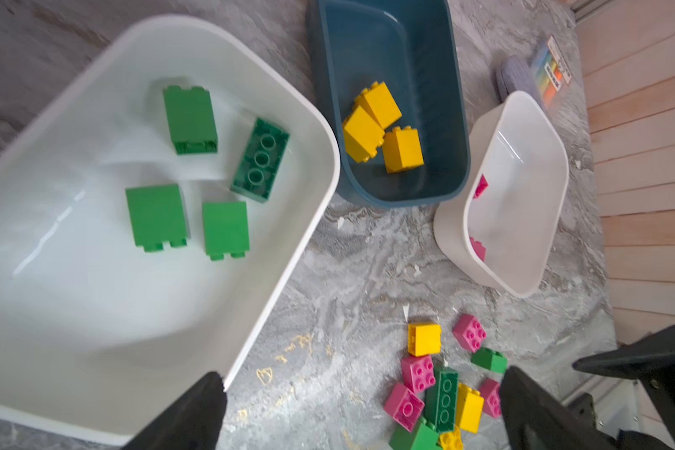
- For a person facing the camera, which one is on their right, the pink lego near (404, 405) or the green lego near (155, 202)?
(A) the green lego (B) the pink lego
- A
- If you stood in front of the camera facing into its lens, which hand would be on the side of the green brick near (440, 395): left or right?
(A) right (B) left
- B
- If the photo were flipped upside down, which of the green lego near (155, 202) or the pink lego near (404, 405) would end up nearer the bottom edge?
(A) the green lego (B) the pink lego
- A
- Suppose the frame gets spun around a half turn. Would the yellow brick near (401, 141) then be to the right or left of the green lego near (155, 202)?
(A) left (B) right
- A
- If the yellow brick near (401, 141) were picked up and set down right beside the green lego near (155, 202), would it have moved mostly toward the camera or away from the camera?
(A) toward the camera (B) away from the camera
- A
- In a depth map coloured red for near and blue for far, would the green lego near (155, 202) be bluer than the yellow brick near (401, 141)?
(A) yes (B) no
- B
